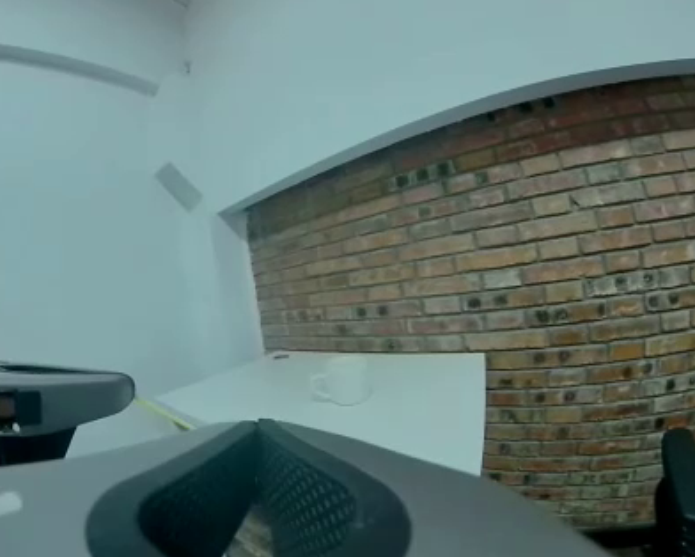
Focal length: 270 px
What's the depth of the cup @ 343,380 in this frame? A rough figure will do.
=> ~567 mm
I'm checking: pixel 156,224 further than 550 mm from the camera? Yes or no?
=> Yes
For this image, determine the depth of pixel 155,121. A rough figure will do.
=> ~984 mm
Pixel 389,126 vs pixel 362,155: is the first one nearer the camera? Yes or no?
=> Yes
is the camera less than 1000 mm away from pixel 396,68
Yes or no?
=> Yes
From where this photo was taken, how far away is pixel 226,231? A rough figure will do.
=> ~1122 mm
